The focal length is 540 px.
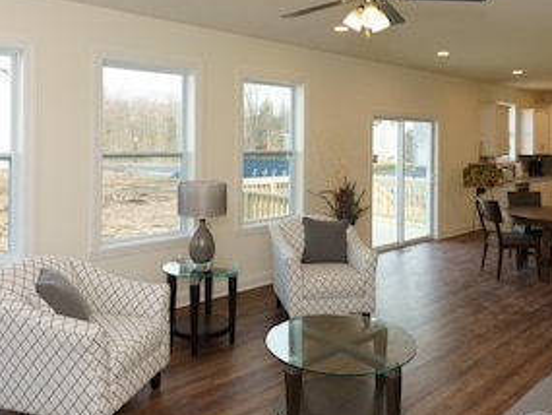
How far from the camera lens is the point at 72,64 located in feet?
14.0

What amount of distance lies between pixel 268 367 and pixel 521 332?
2207 mm

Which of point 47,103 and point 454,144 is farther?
point 454,144

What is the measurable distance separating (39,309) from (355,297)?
2.52m

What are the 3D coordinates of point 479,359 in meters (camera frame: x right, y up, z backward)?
(1.49, -1.08, -4.05)

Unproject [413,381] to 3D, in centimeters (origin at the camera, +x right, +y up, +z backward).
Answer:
(92, -112, -372)

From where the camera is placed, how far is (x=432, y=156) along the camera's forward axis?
27.6 feet

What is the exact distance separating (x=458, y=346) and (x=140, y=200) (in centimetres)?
297

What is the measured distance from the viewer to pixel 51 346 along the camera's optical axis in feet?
9.45

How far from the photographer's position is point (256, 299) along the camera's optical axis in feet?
17.9

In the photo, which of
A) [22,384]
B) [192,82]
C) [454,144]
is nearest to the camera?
[22,384]

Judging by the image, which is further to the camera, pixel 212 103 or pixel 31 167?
pixel 212 103

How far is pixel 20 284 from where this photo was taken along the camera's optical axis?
3.24m

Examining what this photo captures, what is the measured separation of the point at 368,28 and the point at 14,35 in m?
2.73

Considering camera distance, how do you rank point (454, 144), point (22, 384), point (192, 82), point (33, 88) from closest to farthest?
1. point (22, 384)
2. point (33, 88)
3. point (192, 82)
4. point (454, 144)

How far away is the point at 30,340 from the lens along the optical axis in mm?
2907

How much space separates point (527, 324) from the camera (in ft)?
15.7

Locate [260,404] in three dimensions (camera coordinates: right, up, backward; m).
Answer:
(-0.09, -1.15, -3.42)

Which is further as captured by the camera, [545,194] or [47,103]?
[545,194]

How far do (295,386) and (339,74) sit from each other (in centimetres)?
448

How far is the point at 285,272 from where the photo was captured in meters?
4.59

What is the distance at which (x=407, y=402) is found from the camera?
344cm

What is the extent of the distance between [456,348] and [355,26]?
8.88 ft
